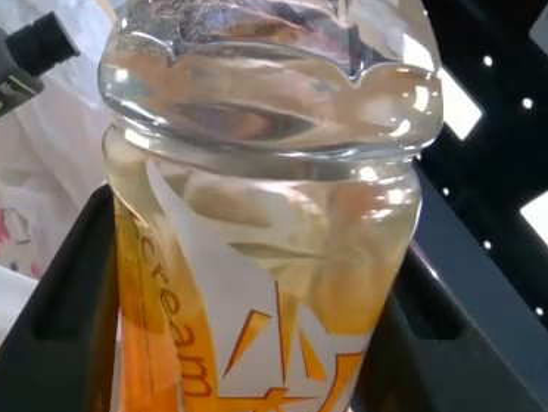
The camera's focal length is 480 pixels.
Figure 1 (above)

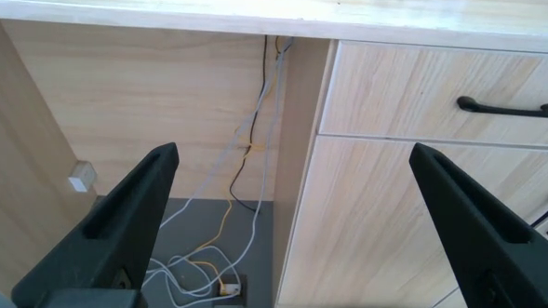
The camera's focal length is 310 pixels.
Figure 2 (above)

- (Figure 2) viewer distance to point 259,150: 1.091 meters
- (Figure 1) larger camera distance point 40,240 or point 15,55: point 40,240
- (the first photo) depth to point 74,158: 0.373 meters
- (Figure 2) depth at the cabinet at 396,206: 0.466 meters
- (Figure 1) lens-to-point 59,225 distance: 0.372 meters
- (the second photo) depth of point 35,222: 0.941 meters
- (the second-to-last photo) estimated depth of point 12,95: 0.278 meters
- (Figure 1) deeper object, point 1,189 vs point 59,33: point 1,189
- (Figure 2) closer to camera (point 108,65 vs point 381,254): point 381,254
